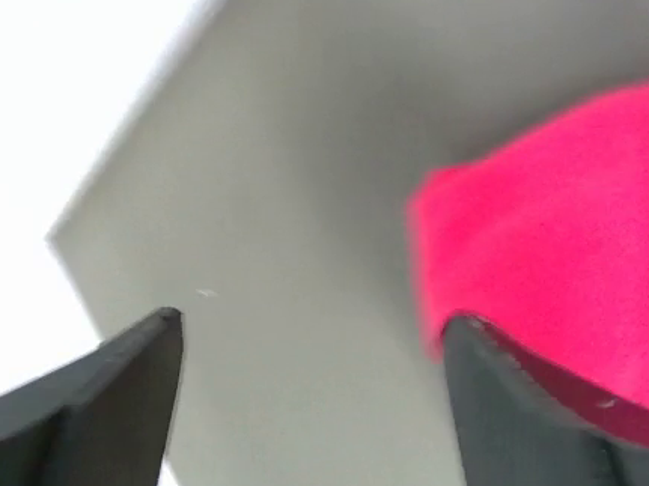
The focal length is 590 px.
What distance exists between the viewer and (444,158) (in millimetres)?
203

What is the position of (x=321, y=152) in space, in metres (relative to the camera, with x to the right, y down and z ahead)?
(-0.001, -0.035, 0.227)

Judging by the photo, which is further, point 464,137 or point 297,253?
point 297,253

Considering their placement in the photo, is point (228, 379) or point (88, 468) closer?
point (88, 468)

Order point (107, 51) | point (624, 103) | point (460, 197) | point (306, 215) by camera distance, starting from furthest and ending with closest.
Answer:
point (107, 51) → point (306, 215) → point (460, 197) → point (624, 103)

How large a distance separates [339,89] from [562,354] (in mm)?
117

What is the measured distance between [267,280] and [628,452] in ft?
0.673

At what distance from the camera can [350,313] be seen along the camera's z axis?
241 mm

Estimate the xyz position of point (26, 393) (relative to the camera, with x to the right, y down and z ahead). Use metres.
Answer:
(-0.046, 0.023, 0.089)

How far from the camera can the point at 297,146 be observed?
23.2 centimetres

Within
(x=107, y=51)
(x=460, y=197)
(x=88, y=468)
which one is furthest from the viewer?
(x=107, y=51)

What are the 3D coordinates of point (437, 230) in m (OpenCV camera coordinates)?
(0.036, -0.004, 0.192)

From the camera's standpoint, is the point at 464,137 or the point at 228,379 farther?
the point at 228,379

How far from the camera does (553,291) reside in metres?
0.172

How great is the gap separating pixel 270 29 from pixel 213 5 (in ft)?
0.095

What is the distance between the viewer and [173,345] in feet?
0.460

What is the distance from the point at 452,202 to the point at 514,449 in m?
0.104

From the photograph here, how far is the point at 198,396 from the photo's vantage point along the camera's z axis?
30.4 cm

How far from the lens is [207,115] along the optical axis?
250 mm

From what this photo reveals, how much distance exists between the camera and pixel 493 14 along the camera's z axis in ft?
0.600

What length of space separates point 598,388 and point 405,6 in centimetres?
14.6

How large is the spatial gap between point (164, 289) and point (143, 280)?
1.5 centimetres

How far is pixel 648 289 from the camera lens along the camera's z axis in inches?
6.29
